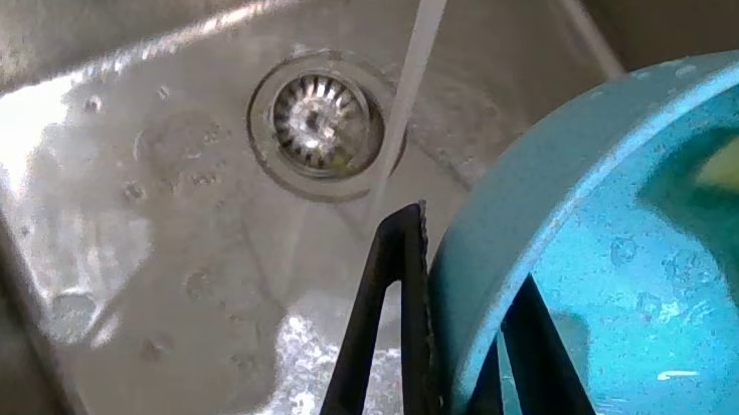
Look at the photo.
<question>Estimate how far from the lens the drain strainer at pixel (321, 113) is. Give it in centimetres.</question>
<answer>Close to 47.9 cm.</answer>
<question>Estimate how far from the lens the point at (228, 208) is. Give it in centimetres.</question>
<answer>Close to 44.2 cm.</answer>
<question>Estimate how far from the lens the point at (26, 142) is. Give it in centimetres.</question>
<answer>Close to 44.0 cm.</answer>
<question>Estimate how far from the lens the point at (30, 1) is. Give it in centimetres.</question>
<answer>Close to 39.0 cm.</answer>
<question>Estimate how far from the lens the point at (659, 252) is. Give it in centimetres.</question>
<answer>Close to 14.4 cm.</answer>
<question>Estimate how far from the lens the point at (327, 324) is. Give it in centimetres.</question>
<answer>Close to 42.4 cm.</answer>
